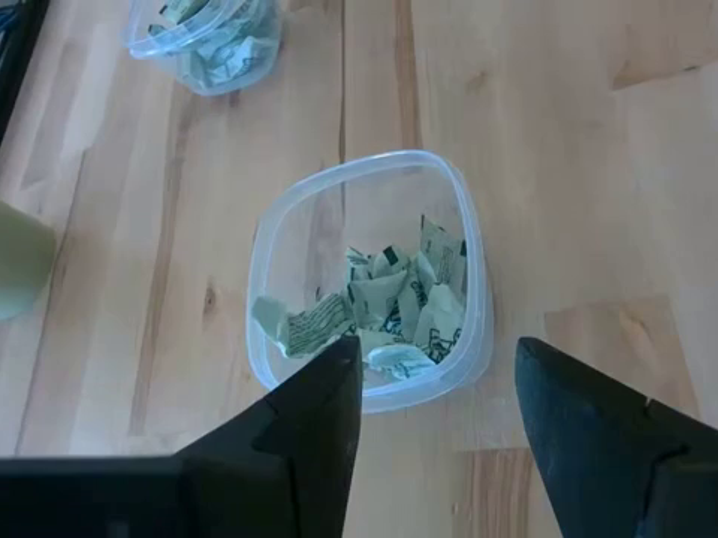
If I'm looking through this camera, how far away is point (217, 322)? Report lengths in centimetres. Answer: About 26.2 centimetres.
So how much further back is point (118, 63) than point (425, 410), then? Report lengths in centimetres. Answer: About 23.0 centimetres.
Which lies at a shorter distance from the camera: point (231, 29) or point (470, 408)? Answer: Point (470, 408).
In this image, which is closer: point (410, 366) or point (0, 401)? Answer: Point (410, 366).
